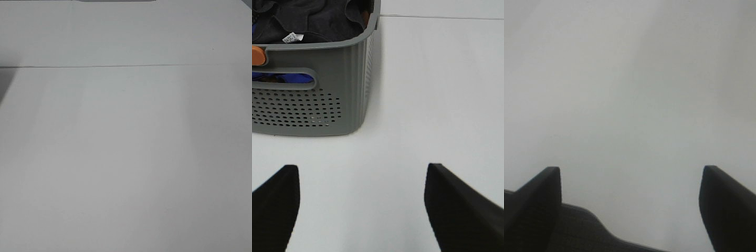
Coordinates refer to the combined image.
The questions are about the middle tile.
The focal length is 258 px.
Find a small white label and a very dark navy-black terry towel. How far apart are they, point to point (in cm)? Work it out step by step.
Small white label: at (292, 37), depth ~ 46.5 cm
Very dark navy-black terry towel: at (315, 21), depth ~ 50.8 cm
Offset across the image ~ 5.6 cm
Depth offset = 50.8 - 46.5 = 4.3 cm
Total distance = sqrt(offset across the image**2 + depth offset**2) = sqrt(5.6**2 + 4.3**2) = 7.1 cm
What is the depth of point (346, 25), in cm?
52.7
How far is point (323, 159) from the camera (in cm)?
40.6
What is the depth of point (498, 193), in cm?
37.3
